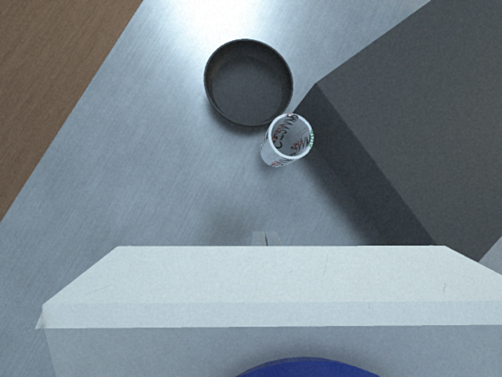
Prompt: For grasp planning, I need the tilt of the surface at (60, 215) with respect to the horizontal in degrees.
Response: 0

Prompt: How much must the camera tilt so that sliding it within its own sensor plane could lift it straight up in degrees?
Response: 81

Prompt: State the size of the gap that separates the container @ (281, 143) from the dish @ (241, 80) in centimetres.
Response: 0.7

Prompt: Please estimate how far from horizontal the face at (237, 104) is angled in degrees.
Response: 0

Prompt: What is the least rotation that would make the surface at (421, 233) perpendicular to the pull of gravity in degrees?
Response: 89

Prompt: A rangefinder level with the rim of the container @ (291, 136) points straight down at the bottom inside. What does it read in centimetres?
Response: 4.3

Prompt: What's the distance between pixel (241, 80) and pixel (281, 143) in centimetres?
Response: 7.7

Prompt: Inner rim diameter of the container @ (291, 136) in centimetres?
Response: 3.4

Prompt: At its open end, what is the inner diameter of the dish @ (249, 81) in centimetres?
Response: 8.4

